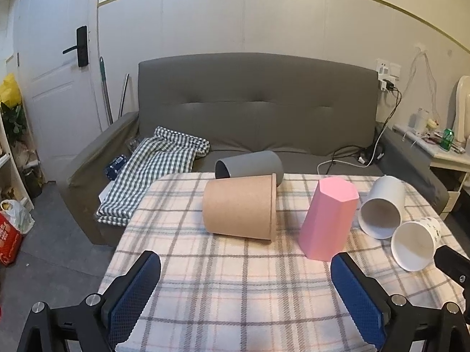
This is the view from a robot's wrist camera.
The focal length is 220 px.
Which way would a fan aimed from the plain white cup seen at x=379, y=216 at the brown paper cup seen at x=238, y=206 push the air, right or left as seen by the camera?
Answer:
left
Suppose each object is pasted where the other one was. Is the brown paper cup seen at x=238, y=206 now to the left or right of the plain white cup seen at x=379, y=216?
Answer:
right
